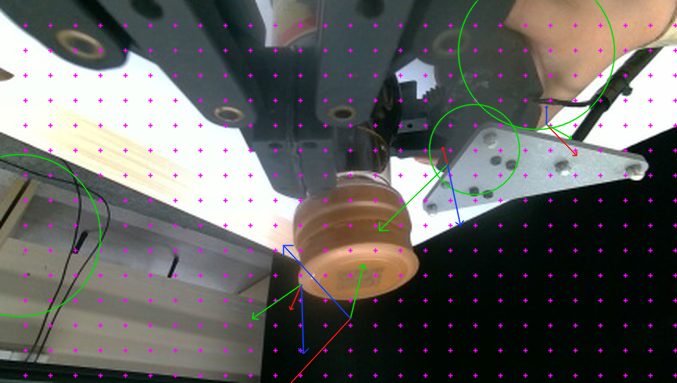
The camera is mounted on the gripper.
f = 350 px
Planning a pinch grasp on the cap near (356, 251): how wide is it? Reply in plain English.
The cap near (356, 251): about 42 millimetres.
